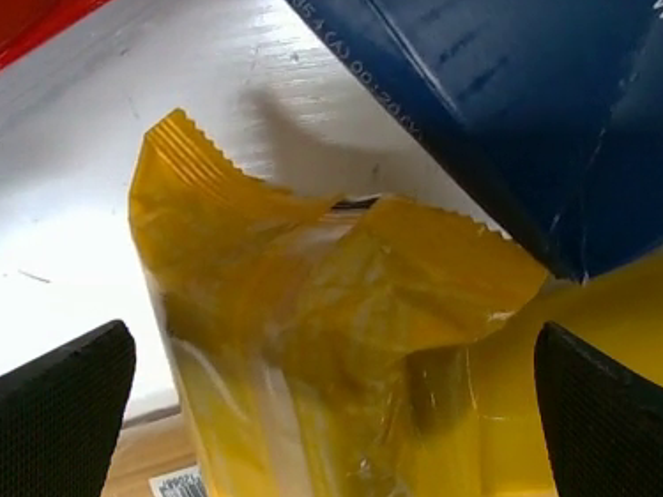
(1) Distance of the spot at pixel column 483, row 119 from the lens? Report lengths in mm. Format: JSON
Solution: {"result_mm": 108}
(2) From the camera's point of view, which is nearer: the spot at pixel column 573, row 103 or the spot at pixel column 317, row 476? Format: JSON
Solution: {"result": "spot at pixel column 573, row 103"}
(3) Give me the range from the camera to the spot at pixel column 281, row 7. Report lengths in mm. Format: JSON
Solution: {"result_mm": 174}
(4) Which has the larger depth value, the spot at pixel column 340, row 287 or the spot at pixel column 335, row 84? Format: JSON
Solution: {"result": "spot at pixel column 335, row 84"}
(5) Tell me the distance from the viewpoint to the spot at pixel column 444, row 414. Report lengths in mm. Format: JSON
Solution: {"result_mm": 144}
